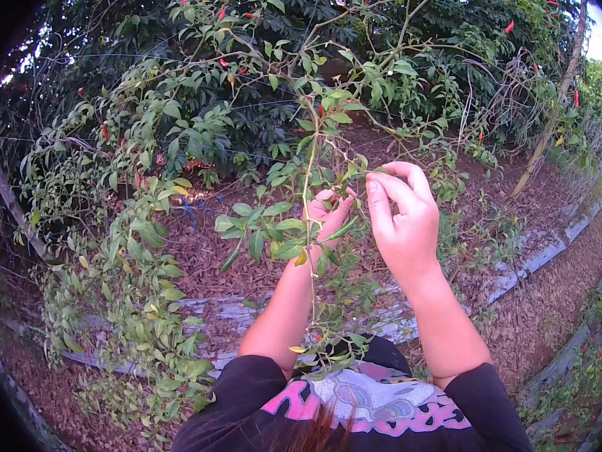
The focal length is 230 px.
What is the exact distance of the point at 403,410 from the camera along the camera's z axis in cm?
18.7

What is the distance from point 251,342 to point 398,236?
0.915 ft

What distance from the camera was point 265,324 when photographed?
339mm

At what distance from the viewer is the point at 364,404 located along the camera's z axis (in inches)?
8.39

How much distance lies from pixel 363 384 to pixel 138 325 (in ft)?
1.077

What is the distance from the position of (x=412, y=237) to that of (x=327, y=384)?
0.686 feet

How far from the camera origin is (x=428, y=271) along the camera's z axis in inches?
8.74

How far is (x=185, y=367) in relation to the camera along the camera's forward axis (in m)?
0.196

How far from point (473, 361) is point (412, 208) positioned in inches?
9.74

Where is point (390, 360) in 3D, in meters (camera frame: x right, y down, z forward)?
(0.201, 0.313, 0.442)

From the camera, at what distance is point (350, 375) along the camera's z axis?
28.0cm

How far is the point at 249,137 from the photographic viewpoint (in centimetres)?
213.8

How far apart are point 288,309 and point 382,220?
0.204 meters

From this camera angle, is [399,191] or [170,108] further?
[170,108]

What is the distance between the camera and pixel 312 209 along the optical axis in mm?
341

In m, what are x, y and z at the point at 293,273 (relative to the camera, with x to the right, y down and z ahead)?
(-0.013, 0.072, 0.348)

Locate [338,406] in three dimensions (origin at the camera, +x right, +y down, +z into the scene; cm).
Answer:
(3.9, 21.2, 20.7)

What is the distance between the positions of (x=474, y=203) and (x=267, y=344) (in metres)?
2.664

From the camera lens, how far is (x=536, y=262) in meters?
1.358

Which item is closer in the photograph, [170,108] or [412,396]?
[412,396]
